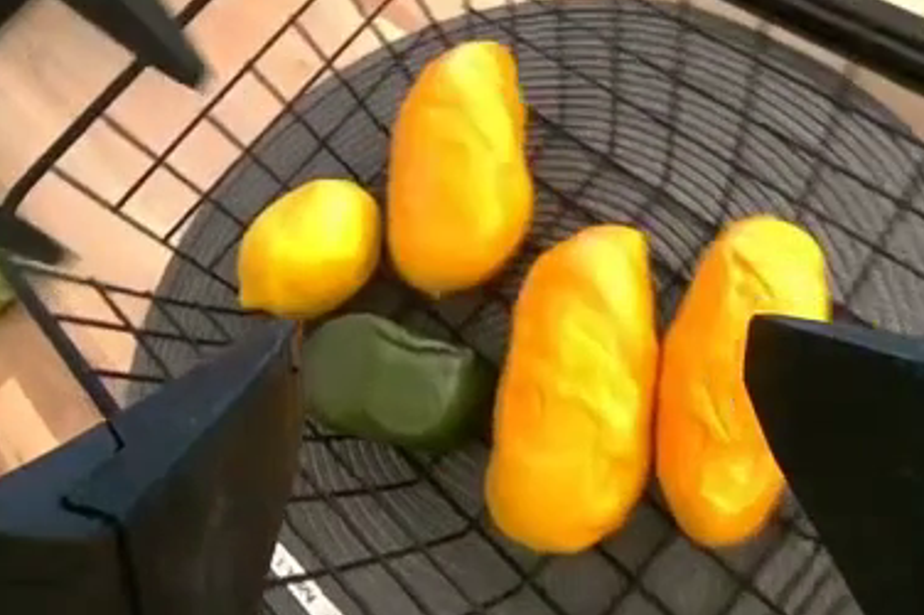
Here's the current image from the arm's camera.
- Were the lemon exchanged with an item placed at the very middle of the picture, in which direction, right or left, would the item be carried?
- Left
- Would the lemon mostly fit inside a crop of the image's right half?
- No
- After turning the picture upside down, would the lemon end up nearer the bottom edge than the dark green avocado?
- Yes
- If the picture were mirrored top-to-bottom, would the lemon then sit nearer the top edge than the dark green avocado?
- No
